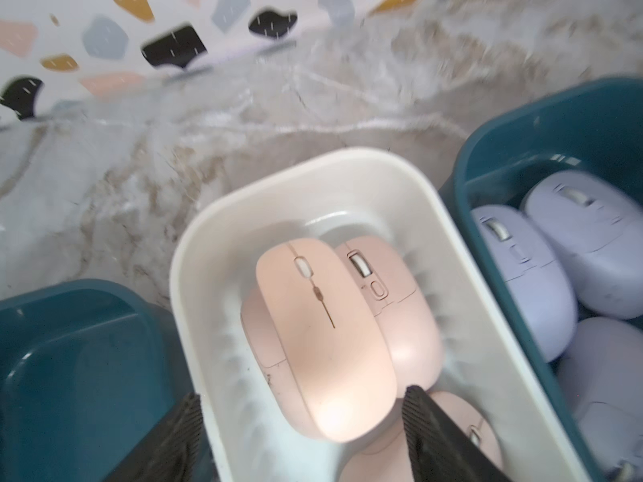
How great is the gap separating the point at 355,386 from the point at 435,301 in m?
0.074

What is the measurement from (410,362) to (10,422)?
0.274m

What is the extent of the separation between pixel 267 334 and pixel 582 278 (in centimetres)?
20.3

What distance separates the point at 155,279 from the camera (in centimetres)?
20.1

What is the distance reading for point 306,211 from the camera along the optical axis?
7.40 inches

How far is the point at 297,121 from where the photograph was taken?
242mm

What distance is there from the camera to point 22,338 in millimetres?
159

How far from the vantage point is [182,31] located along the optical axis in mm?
238

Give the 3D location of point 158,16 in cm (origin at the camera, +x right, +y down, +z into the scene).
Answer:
(-13.9, -17.8, 22.3)

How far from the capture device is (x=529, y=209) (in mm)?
198

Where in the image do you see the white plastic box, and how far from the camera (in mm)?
(292, 201), 170 mm

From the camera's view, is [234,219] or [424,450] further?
[234,219]

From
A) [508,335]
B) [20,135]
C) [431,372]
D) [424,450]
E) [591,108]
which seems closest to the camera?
[424,450]

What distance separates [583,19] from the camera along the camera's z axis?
0.910ft

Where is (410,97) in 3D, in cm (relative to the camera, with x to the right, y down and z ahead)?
(7.7, -11.8, 25.1)

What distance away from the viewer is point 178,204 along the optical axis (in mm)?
217

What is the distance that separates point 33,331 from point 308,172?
204 millimetres

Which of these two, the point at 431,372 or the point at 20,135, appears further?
the point at 20,135
